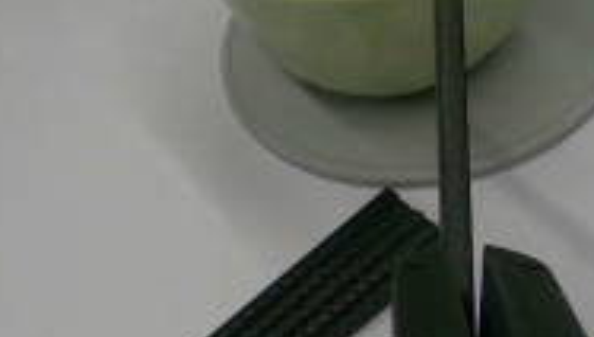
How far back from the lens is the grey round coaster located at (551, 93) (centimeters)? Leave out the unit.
24.0
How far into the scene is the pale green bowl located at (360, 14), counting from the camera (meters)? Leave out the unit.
0.197
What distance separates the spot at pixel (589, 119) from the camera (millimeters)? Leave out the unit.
235
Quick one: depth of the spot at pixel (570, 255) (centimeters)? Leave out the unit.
20.4
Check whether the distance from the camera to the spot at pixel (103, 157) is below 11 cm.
no
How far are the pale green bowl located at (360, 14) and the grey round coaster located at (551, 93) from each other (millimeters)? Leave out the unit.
86
